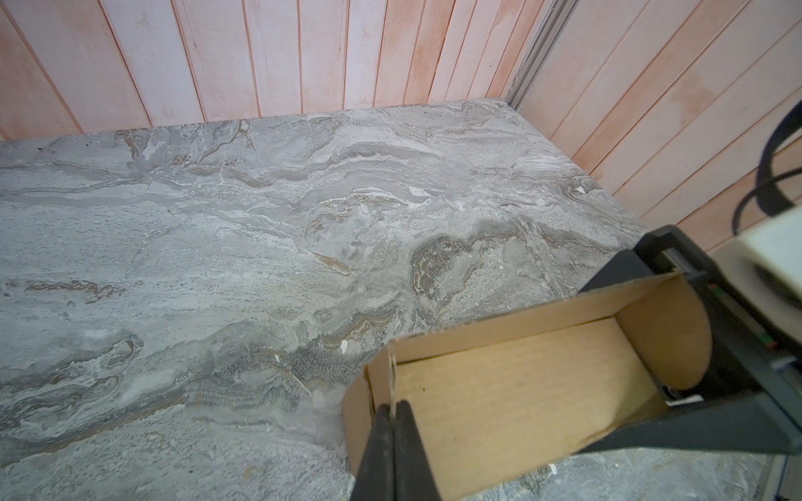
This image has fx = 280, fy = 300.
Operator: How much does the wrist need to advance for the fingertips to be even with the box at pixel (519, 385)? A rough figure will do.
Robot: about 0.03 m
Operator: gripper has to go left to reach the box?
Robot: nope
